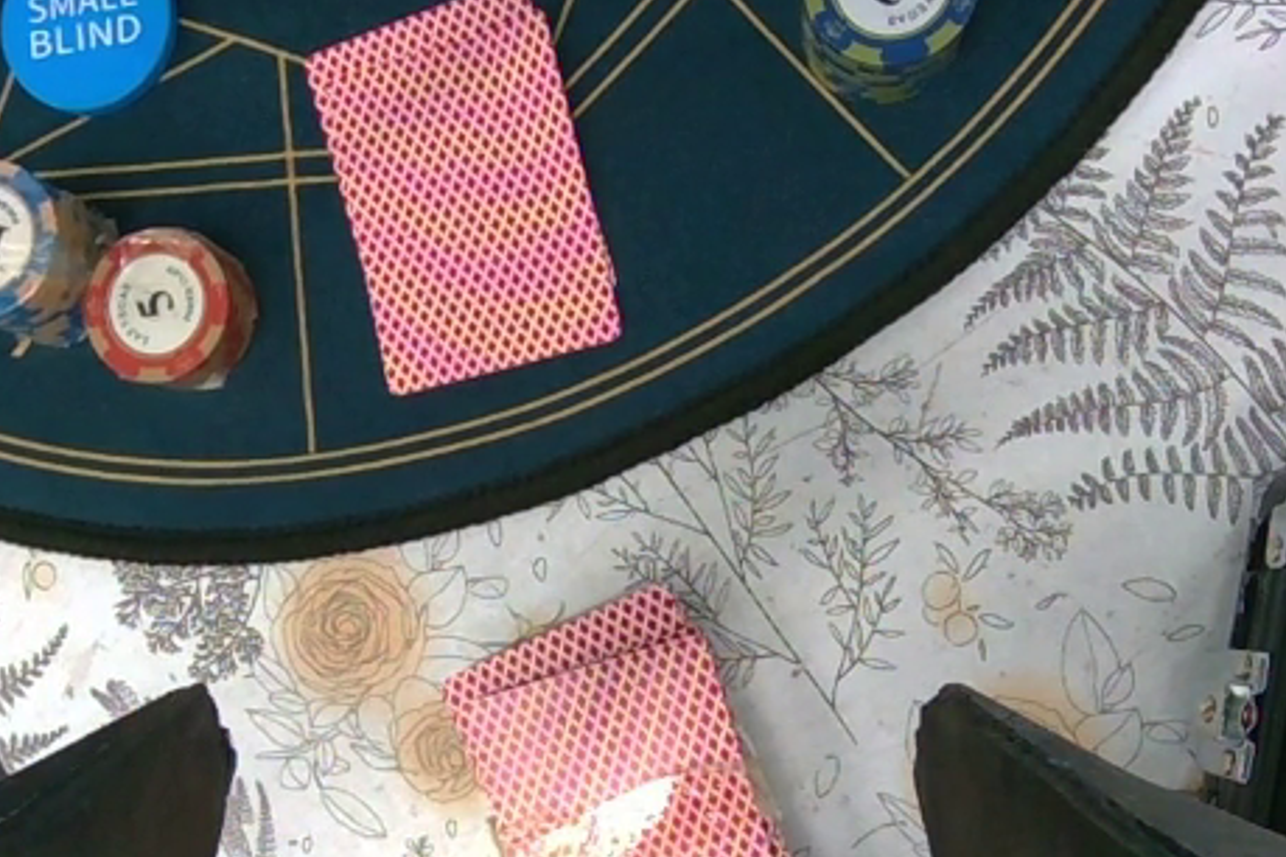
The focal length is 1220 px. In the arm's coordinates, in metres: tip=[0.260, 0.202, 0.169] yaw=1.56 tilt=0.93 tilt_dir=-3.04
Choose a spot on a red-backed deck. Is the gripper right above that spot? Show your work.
Red-backed deck: at (637, 816)
Going straight down, the gripper lands at: (669, 663)
Error right in the image ≈ -0.009 m
Error up in the image ≈ -0.037 m
Image right, in the arm's axes = (cos(yaw), sin(yaw)) = (cos(1.56), sin(1.56)) = (0.011, 1.000)
Image up, in the arm's axes = (-sin(yaw), cos(yaw)) = (-1.000, 0.011)
Move = error right × image right + error up × image up = -0.009 × (0.011, 1.000) + (-0.037) × (-1.000, 0.011) = (0.037, -0.009) m
Target = tip + move = (0.260, 0.202) + (0.037, -0.009) = (0.297, 0.193) m
Length of the move = √(0.037² + (-0.009)²) = 0.038 m
Lined up (within 0.02 m)? 0.038 ≥ 0.02, so no
